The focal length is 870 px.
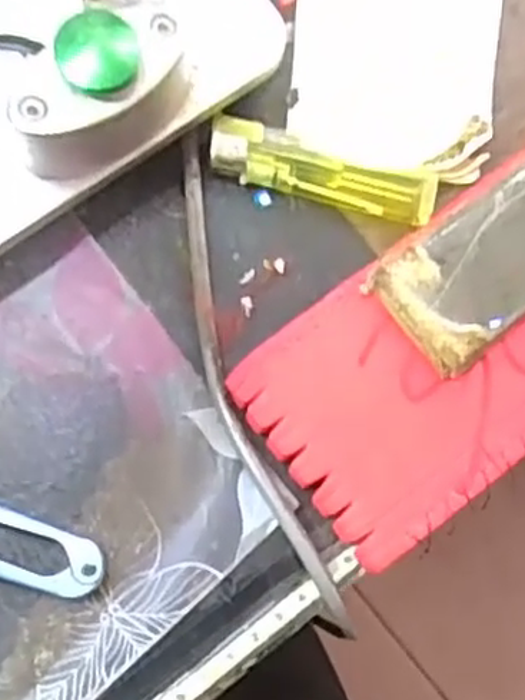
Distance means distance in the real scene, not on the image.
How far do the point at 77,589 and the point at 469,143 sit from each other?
0.201 meters

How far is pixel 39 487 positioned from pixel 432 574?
2.542 feet

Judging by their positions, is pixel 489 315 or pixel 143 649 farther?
pixel 489 315

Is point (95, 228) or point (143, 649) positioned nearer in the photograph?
point (143, 649)

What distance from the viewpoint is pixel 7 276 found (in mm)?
294

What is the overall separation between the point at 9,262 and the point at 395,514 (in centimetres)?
14.9

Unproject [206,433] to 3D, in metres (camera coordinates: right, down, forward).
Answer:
(-0.018, 0.027, 0.285)

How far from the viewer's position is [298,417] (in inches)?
10.99

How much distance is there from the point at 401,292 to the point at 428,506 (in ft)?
0.229

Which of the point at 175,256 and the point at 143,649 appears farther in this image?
the point at 175,256

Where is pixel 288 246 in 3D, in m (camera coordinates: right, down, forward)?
(0.009, -0.034, 0.307)

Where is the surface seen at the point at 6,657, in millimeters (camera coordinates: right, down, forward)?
(-79, 94, 258)

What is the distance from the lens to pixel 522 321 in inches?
11.69

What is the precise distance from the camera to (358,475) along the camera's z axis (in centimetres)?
27.5

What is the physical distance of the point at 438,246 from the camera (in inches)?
11.61

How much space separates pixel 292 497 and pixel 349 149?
0.398ft

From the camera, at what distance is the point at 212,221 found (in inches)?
12.05

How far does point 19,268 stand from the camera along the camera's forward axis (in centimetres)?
29.6

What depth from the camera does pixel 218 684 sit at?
26.5cm

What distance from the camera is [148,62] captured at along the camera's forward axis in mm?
270

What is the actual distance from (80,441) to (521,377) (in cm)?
14.7
